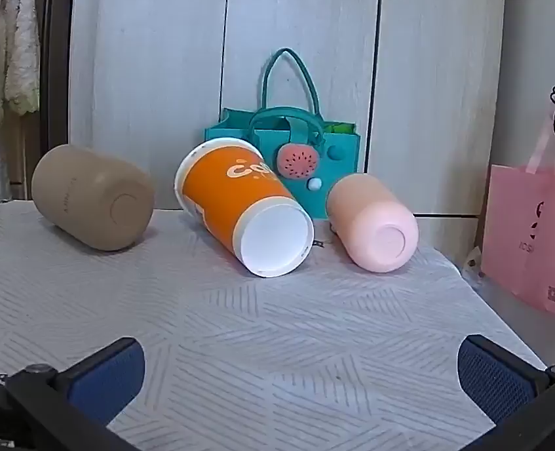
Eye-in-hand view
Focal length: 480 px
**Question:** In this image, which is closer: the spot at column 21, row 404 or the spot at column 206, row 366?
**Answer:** the spot at column 21, row 404

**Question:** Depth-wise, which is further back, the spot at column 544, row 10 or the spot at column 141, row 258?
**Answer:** the spot at column 544, row 10

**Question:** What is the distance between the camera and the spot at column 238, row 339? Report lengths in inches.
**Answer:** 10.6 inches

